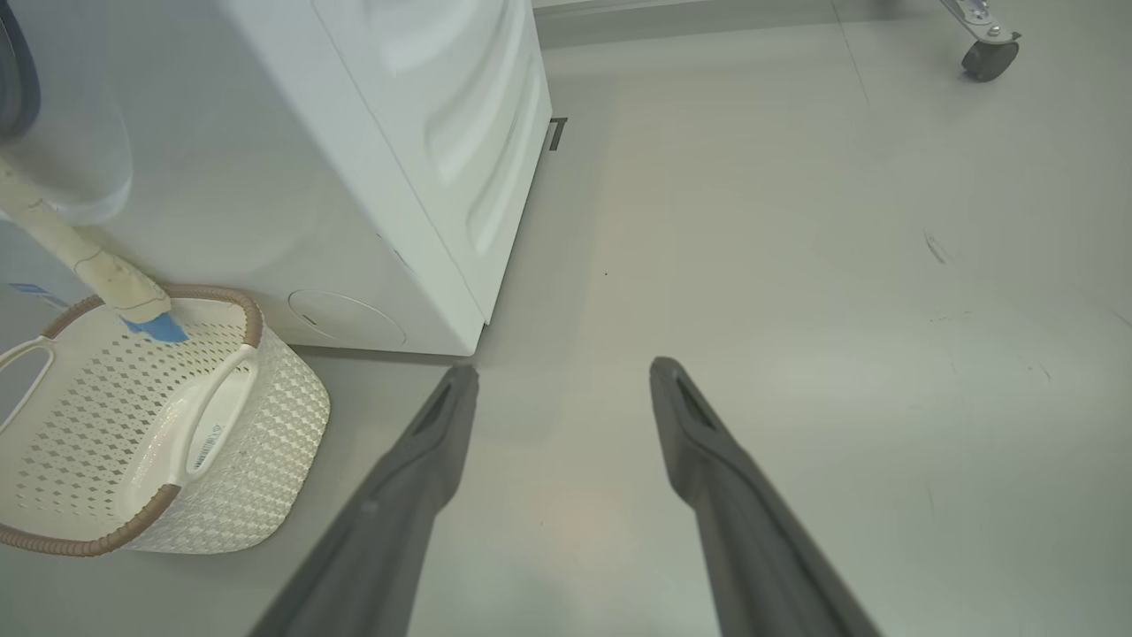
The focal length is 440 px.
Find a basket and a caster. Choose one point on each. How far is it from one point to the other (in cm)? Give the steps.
Basket: at (163, 432), depth ≈ 48.8 cm
Caster: at (988, 58), depth ≈ 55.6 cm
Difference across the image ≈ 114.8 cm
Depth difference = 55.6 − 48.8 = 6.8 cm
Total distance = √(difference across the image² + depth difference²) = √(114.8² + 6.8²) = 115.0 cm
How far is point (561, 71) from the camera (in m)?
0.76
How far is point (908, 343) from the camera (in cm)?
40.7
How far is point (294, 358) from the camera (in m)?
0.41
